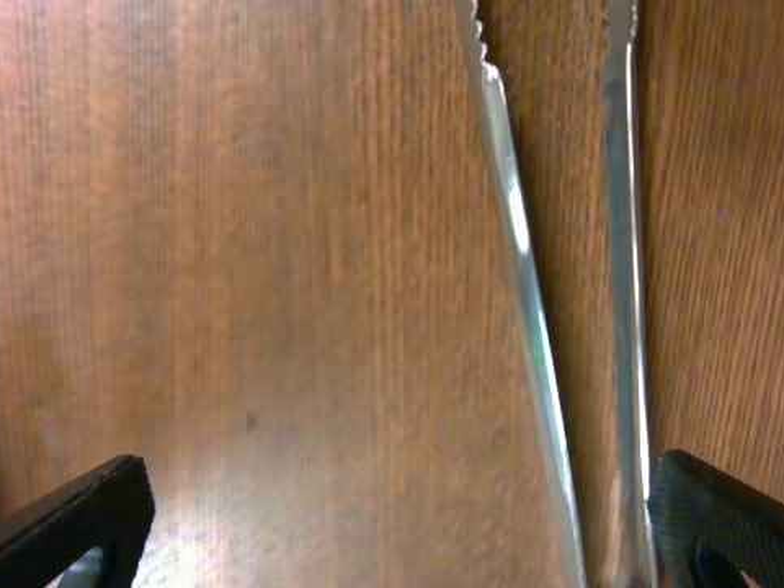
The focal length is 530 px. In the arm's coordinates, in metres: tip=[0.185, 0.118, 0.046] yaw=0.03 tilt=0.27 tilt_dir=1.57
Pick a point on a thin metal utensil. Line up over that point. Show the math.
Thin metal utensil: pixel (485, 79)
Where the gripper would land: (399, 371)
Offset right in the image ≈ 0.021 m
Offset up in the image ≈ 0.080 m
Image right, in the arm's axes = (cos(yaw), sin(yaw)) = (cos(0.03), sin(0.03)) = (1.000, 0.030)
Image up, in the arm's axes = (-sin(yaw), cos(yaw)) = (-0.030, 1.000)
Move = offset right × image right + offset up × image up = 0.021 × (1.000, 0.030) + 0.080 × (-0.030, 1.000) = (0.019, 0.081) m
Goal = tip + move = (0.185, 0.118) + (0.019, 0.081) = (0.204, 0.199) m
Distance to move = √(0.019² + 0.081²) = 0.083 m
Lined up already (within 0.02 m)? 0.083 ≥ 0.02, so no
